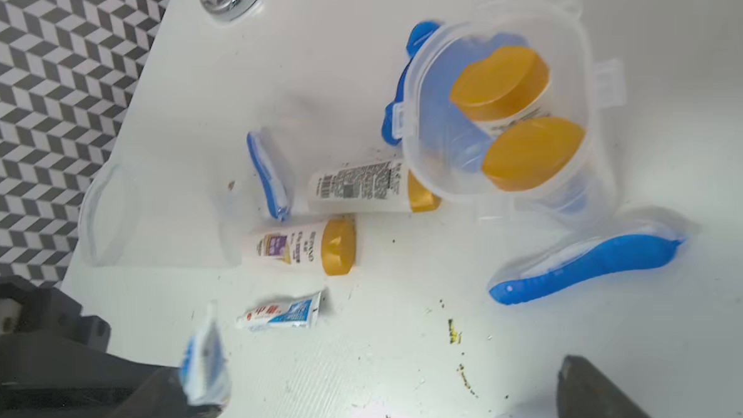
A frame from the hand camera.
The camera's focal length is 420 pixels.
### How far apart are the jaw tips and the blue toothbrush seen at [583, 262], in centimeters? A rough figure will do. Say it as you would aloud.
Twenty centimetres.

